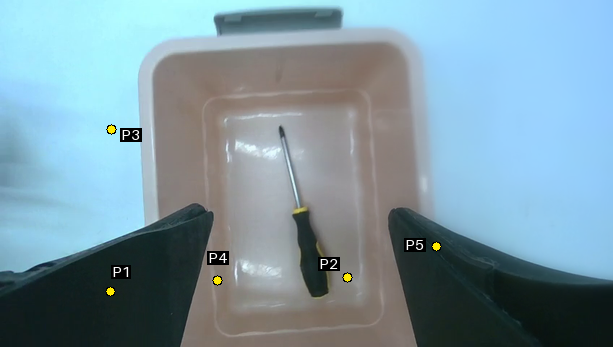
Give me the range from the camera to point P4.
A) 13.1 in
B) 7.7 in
A)
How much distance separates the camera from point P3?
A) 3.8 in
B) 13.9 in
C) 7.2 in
B)
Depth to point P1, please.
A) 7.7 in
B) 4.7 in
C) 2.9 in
C)
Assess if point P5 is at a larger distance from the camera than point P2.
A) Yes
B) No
B)
